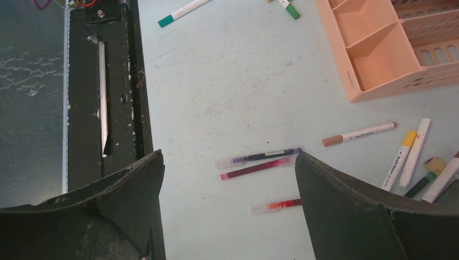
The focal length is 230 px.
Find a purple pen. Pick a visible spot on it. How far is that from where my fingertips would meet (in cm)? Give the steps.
Where the fingertips would meet: pixel (228, 156), depth ~ 14.9 cm
Purple pen: pixel (227, 162), depth ~ 38.4 cm
Forward = object depth - fingertip depth = 38.4 - 14.9 = 23.5 cm
Right of the fingertips ~ -0.6 cm
Down from the fingertips ~ 3.7 cm
Straight-line distance = sqrt(forward**2 + right**2 + down**2) = sqrt(23.5**2 + (-0.6)**2 + 3.7**2) = 23.8 cm
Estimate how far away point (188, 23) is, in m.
0.464
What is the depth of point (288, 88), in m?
0.415
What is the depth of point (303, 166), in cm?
13.2
